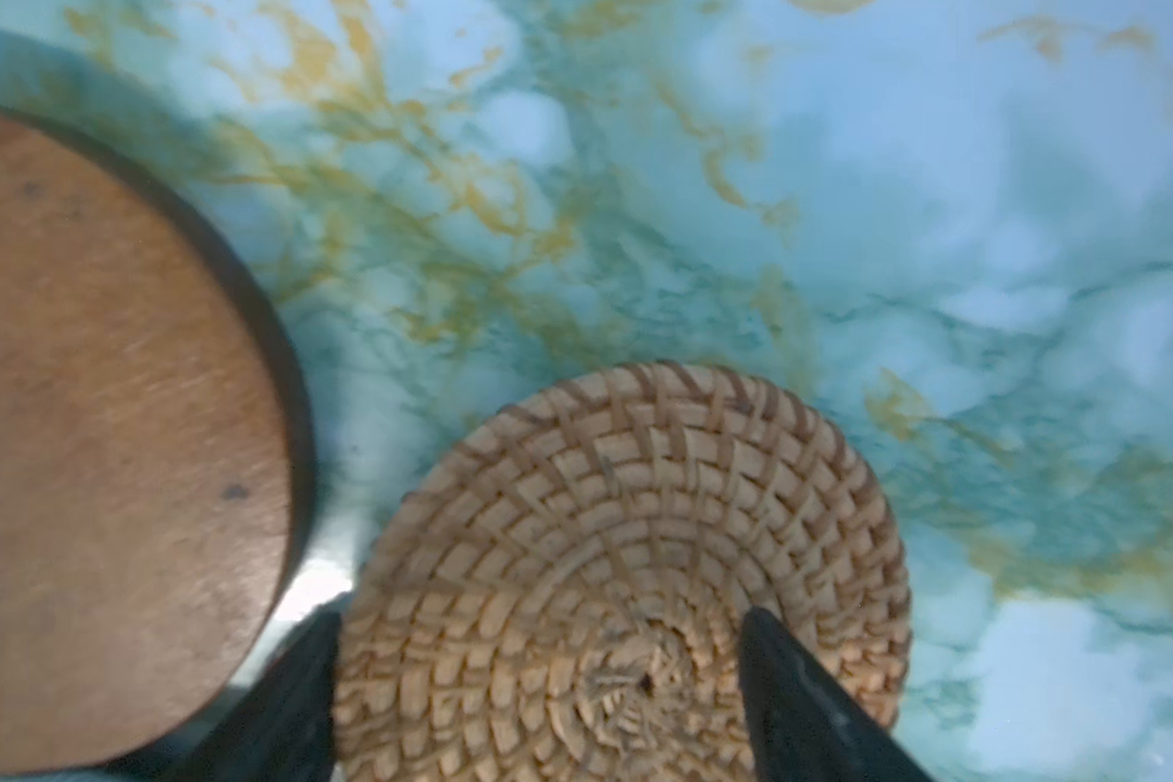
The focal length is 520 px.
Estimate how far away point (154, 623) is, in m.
0.09
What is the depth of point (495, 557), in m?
0.08
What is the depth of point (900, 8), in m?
0.08
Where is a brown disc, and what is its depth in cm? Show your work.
Position in the image: (658, 498)
Endpoints: (356, 592), (908, 592)
Size in pixels = 908 - 356 = 552 px
Physical size ≈ 9.7 cm
Depth = focal length * physical size / size in pixels = 520 * 9.7 / 552 = 9.1 cm
